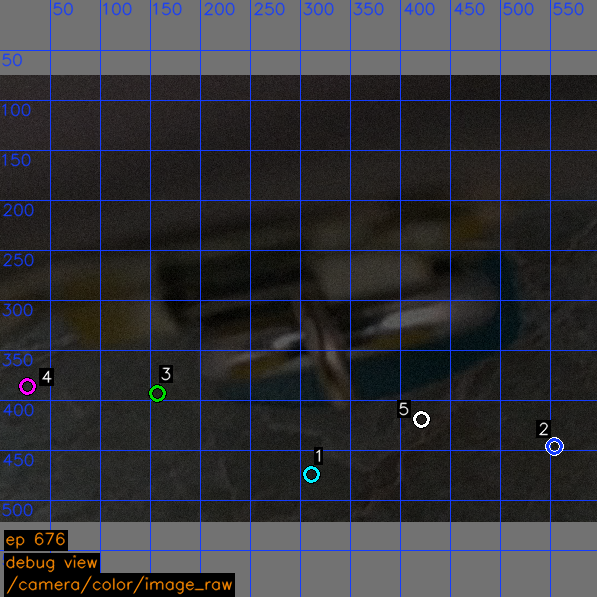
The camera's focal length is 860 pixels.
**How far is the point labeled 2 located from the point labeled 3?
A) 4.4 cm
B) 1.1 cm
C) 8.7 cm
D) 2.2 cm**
A)

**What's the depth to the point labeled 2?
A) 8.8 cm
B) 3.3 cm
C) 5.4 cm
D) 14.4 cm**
A)

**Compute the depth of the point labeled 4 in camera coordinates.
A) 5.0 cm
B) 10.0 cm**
B)

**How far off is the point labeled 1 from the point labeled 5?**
1.4 cm

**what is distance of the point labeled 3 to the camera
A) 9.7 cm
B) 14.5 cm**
A)

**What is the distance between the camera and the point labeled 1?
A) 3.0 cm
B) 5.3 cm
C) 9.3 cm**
C)

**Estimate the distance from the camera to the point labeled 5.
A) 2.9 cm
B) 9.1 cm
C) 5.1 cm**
B)

